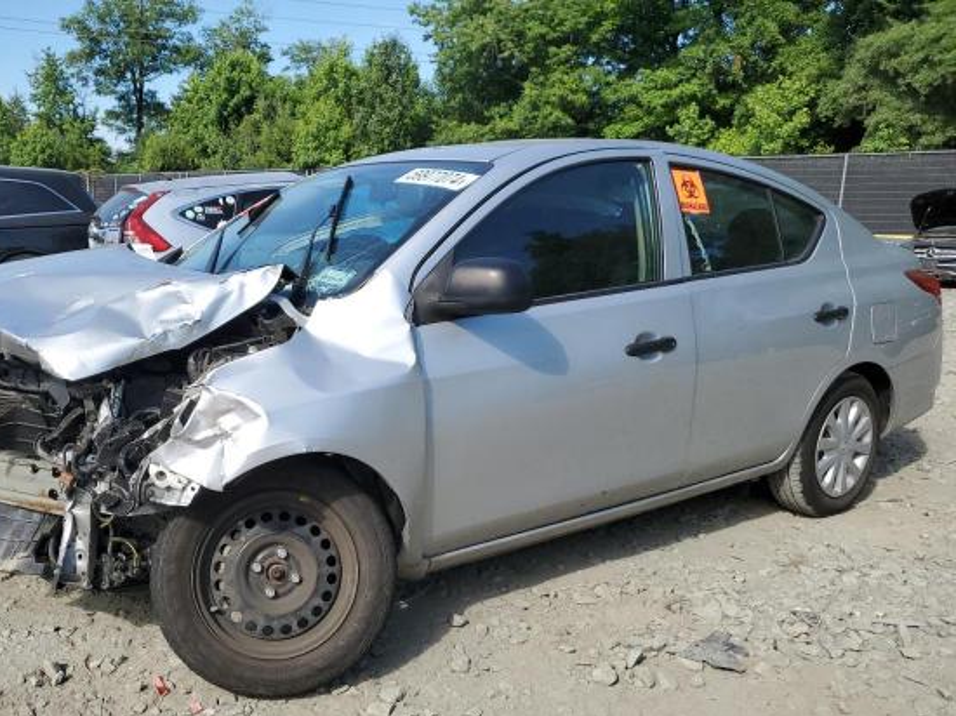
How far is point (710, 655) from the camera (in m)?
3.56
